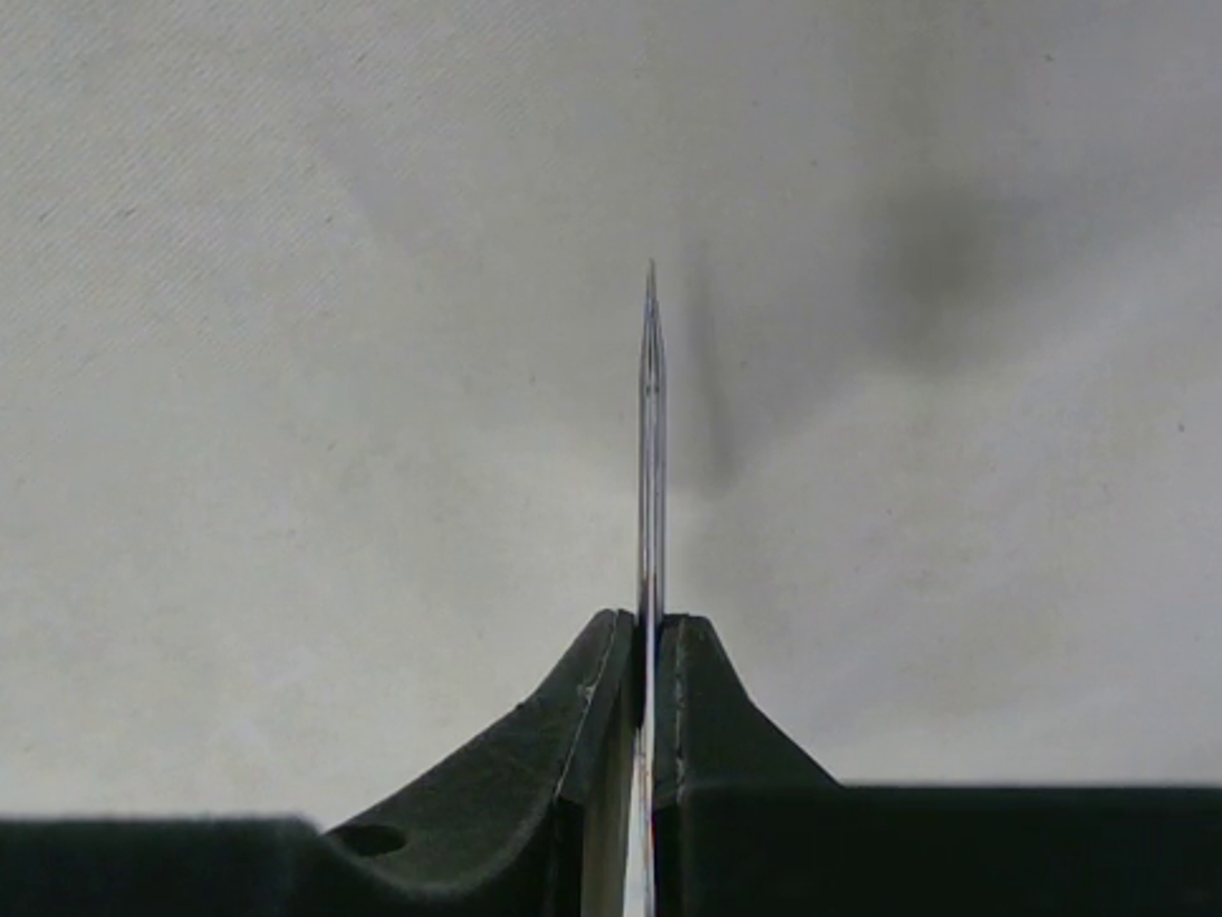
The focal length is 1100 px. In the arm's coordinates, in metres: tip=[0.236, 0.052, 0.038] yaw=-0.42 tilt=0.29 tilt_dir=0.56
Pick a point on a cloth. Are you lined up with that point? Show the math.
Cloth: pixel (114, 405)
Going straight down, the gripper lands at: (630, 509)
Offset right in the picture: about -0.068 m
Offset up in the picture: about 0.028 m
Picture right, in the arm's axes = (cos(yaw), sin(yaw)) = (cos(-0.42), sin(-0.42)) = (0.913, -0.408)
Picture up, in the arm's axes = (-sin(yaw), cos(yaw)) = (0.408, 0.913)
Move = offset right * picture right + offset up * picture up = -0.068 * (0.913, -0.408) + 0.028 * (0.408, 0.913) = (-0.051, 0.053) m
New position = tip + move = (0.236, 0.052) + (-0.051, 0.053) = (0.185, 0.105) m
Length of the move = sqrt((-0.051)^2 + 0.053^2) = 0.074 m
Lined up (within 0.02 m)? 0.074 >= 0.02, so no
